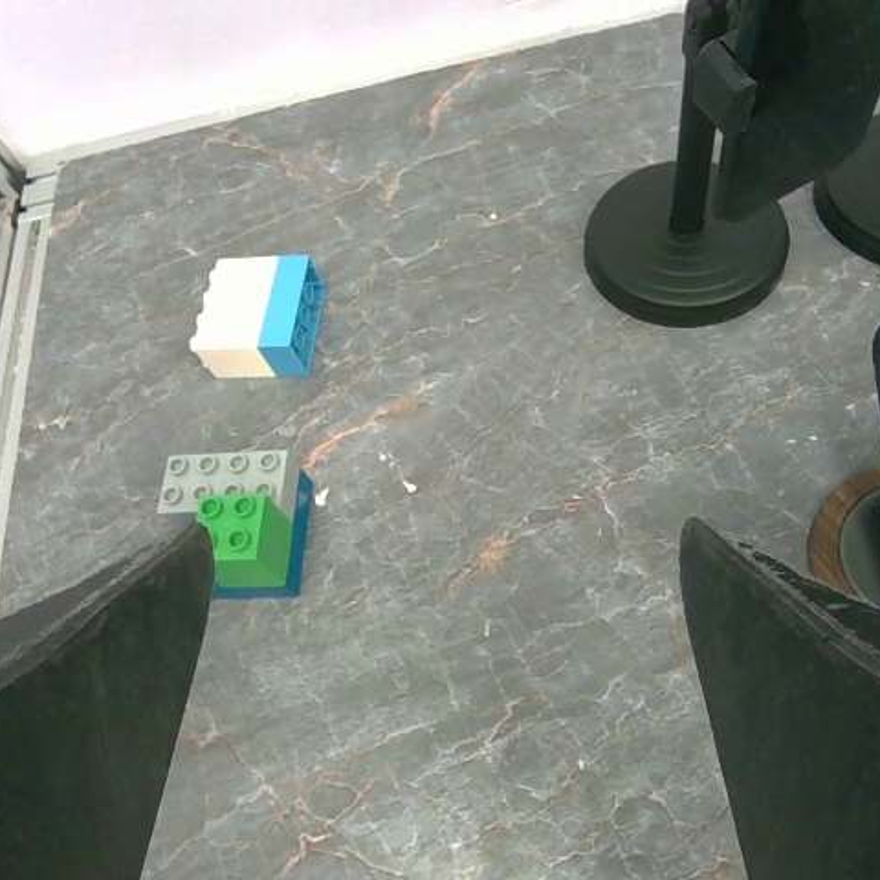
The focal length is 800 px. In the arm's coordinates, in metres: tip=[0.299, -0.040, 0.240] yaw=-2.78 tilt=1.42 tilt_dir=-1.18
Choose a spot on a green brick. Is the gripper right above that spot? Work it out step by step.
Green brick: at (244, 521)
Going straight down, the gripper lands at: (543, 748)
Gap right in the picture ≈ -0.123 m
Gap up in the picture ≈ 0.090 m
Picture right, in the arm's axes = (cos(yaw), sin(yaw)) = (cos(-2.78), sin(-2.78)) = (-0.935, -0.354)
Picture up, in the arm's axes = (-sin(yaw), cos(yaw)) = (0.354, -0.935)
Move = gap right · picture right + gap up · picture up = -0.123 · (-0.935, -0.354) + 0.090 · (0.354, -0.935) = (0.147, -0.041) m
Target = tip + move = (0.299, -0.040) + (0.147, -0.041) = (0.446, -0.081) m
Distance to move = √(0.147² + (-0.041)²) = 0.153 m
Lined up (within 0.02 m)? 0.153 ≥ 0.02, so no
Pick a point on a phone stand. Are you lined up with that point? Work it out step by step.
Phone stand: at (682, 266)
Going straight down, the gripper lands at: (543, 748)
Gap right in the picture ≈ 0.092 m
Gap up in the picture ≈ 0.240 m
Picture right, in the arm's axes = (cos(yaw), sin(yaw)) = (cos(-2.78), sin(-2.78)) = (-0.935, -0.354)
Picture up, in the arm's axes = (-sin(yaw), cos(yaw)) = (0.354, -0.935)
Move = gap right · picture right + gap up · picture up = 0.092 · (-0.935, -0.354) + 0.240 · (0.354, -0.935) = (-0.001, -0.257) m
Target = tip + move = (0.299, -0.040) + (-0.001, -0.257) = (0.298, -0.297) m
Distance to move = √((-0.001)² + (-0.257)²) = 0.257 m
Lined up (within 0.02 m)? 0.257 ≥ 0.02, so no
